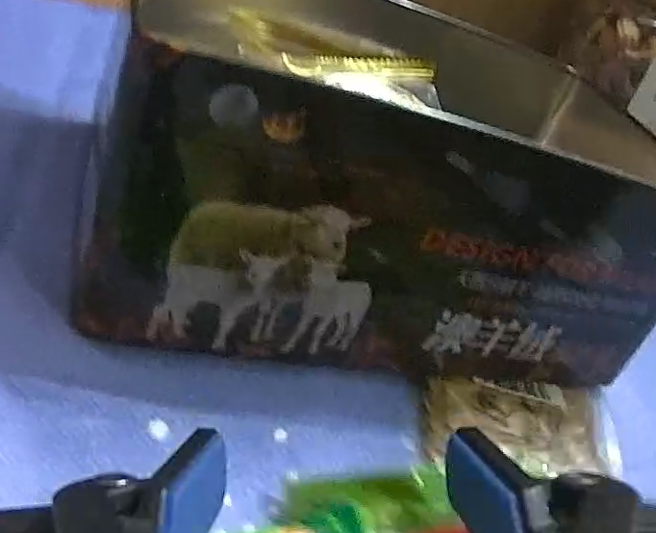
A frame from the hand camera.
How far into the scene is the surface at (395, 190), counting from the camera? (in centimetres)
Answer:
17.1 cm
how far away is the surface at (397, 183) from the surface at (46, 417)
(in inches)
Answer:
4.0 in
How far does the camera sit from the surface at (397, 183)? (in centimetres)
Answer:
17.0 cm
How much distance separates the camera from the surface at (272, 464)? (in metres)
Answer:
0.182 m
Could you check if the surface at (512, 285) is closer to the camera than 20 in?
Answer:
Yes
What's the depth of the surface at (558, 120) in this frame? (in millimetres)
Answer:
311 mm
